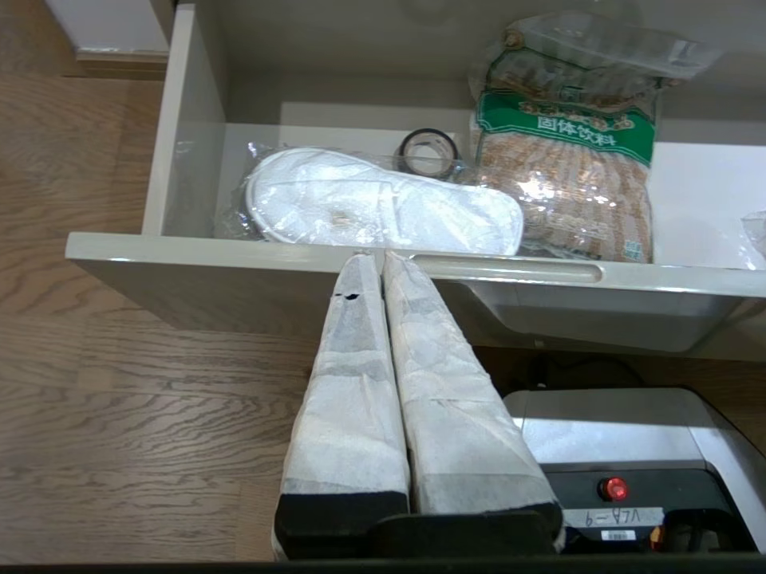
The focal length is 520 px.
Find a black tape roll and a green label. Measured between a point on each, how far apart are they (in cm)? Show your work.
Black tape roll: pixel (430, 138), depth ≈ 58.7 cm
Green label: pixel (607, 132), depth ≈ 54.4 cm
Gap in the image plane ≈ 17.8 cm
Depth gap = 58.7 - 54.4 = 4.3 cm
Straight-line distance = sqrt(gap in the image plane^2 + depth gap^2) = sqrt(17.8^2 + 4.3^2) = 18.3 cm
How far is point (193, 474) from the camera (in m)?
0.883
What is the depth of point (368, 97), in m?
0.589
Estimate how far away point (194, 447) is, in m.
0.896
